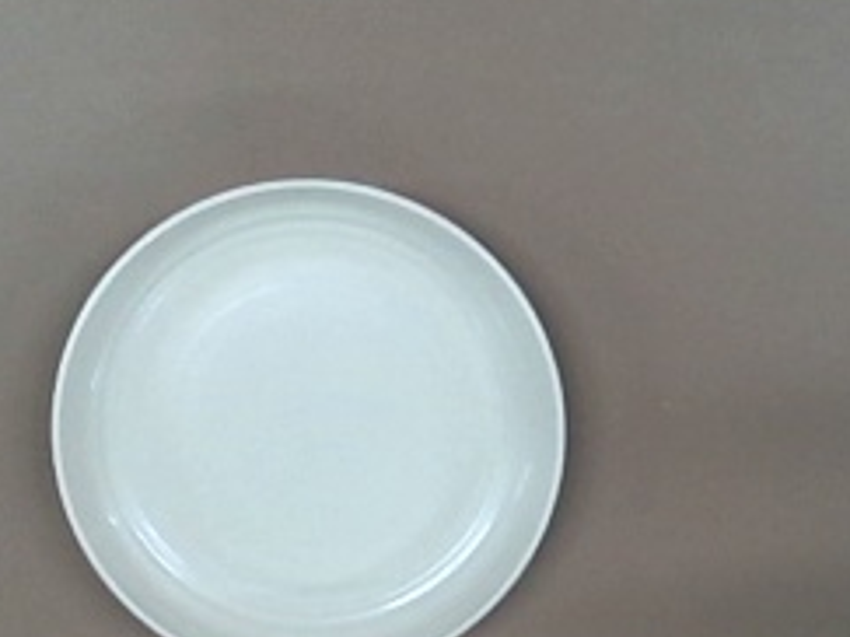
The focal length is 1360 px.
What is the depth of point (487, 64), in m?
0.52
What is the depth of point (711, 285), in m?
0.53
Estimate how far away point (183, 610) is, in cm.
54.8
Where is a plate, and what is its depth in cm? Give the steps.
Location: (309, 390)
Edge pixels: (54, 430), (564, 430)
Span in the image = 564 − 54 = 510 px
Actual span ≈ 19.8 cm
Depth = focal length × actual span ÷ span in the image = 1360 × 19.8 ÷ 510 = 52.8 cm
